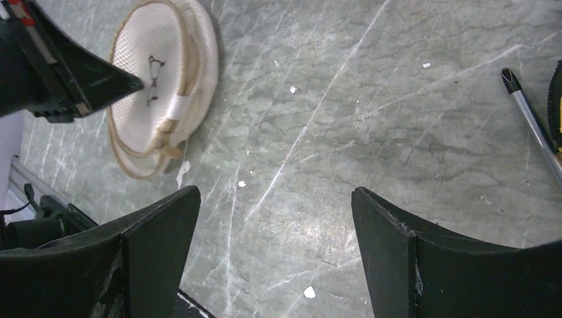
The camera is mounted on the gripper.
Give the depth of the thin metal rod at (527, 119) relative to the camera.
14.9 centimetres
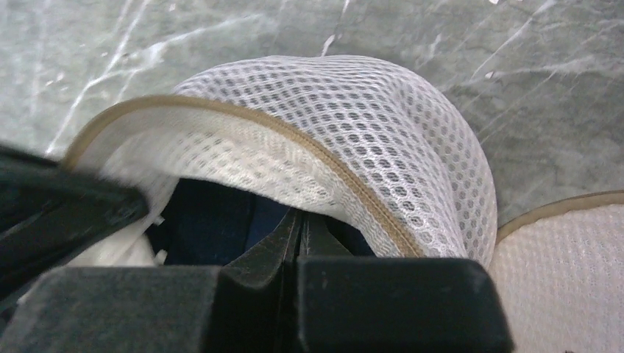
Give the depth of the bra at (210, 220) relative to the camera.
16.1 centimetres
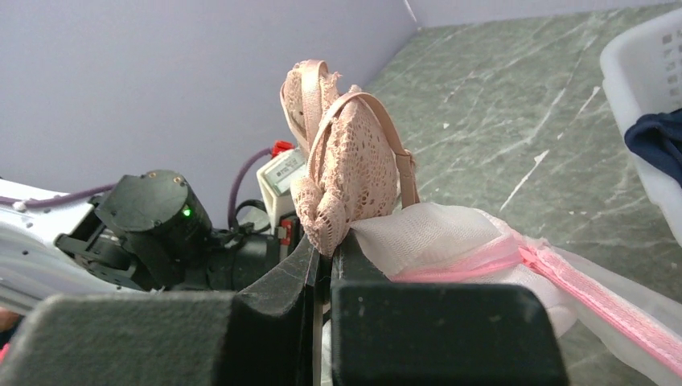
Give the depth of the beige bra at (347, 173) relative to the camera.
12.0 centimetres
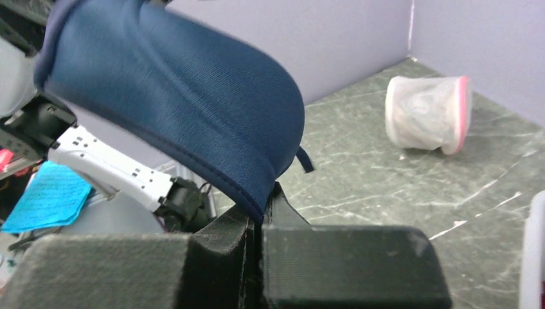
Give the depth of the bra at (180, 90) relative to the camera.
10.7 centimetres
